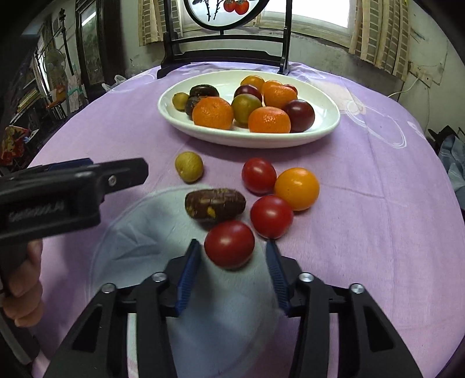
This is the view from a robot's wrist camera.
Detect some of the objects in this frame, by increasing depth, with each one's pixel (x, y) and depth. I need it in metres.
- red cherry tomato: [230, 244], 0.102 m
- brown date fruit: [219, 205], 0.107 m
- red cherry tomato: [271, 216], 0.115 m
- orange cherry tomato: [299, 187], 0.123 m
- red cherry tomato: [259, 176], 0.140 m
- green round fruit: [189, 165], 0.148 m
- brown date fruit: [301, 114], 0.168 m
- green round fruit: [243, 105], 0.178 m
- brown date fruit: [192, 101], 0.198 m
- brown date fruit: [246, 89], 0.202 m
- white oval plate: [327, 114], 0.206 m
- brown date fruit: [204, 90], 0.210 m
- green olive: [179, 100], 0.212 m

